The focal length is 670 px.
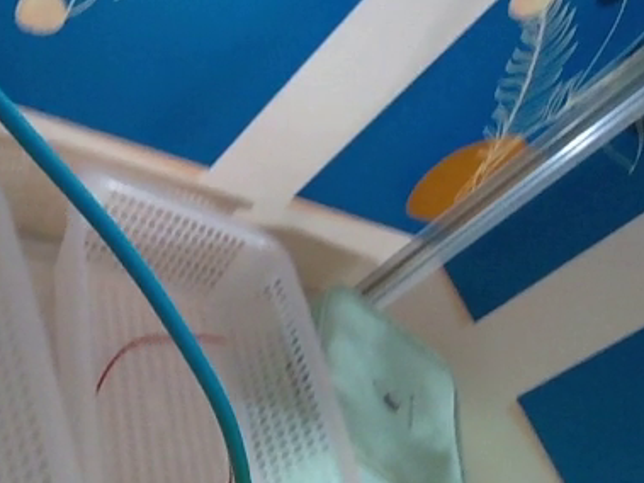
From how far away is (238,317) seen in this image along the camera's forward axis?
71.2 centimetres

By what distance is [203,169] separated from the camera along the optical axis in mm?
675

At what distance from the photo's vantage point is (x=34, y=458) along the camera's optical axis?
391mm

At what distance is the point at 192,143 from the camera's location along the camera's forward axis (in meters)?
0.640

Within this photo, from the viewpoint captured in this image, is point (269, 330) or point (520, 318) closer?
point (269, 330)

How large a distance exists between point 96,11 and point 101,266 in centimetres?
25.2

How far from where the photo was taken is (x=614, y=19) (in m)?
0.741

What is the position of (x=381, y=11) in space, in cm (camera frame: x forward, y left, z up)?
(60.2, -4.9, 19.7)

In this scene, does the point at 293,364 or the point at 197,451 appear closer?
the point at 197,451

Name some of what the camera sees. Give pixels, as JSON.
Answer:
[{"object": "thin teal-blue cable", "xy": [150, 276]}]

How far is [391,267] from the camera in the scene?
983mm

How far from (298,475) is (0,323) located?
299 millimetres

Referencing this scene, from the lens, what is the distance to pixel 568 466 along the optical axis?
808mm

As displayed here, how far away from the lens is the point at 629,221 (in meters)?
0.824

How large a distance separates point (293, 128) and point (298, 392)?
26.0 cm

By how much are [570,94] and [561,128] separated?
0.049 metres

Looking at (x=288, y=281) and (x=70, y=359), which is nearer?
(x=70, y=359)

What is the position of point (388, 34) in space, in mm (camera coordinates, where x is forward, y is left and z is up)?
(630, -57, 185)
